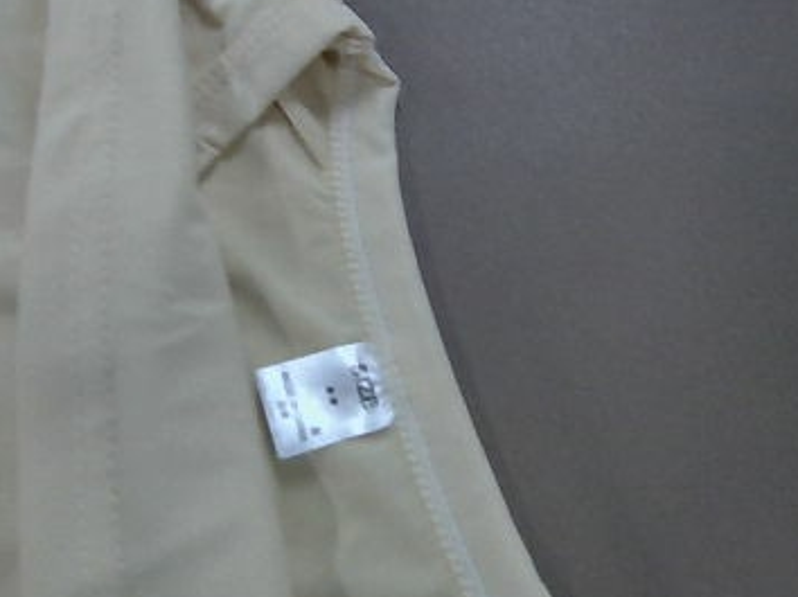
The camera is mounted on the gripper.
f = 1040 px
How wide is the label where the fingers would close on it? 0.025m
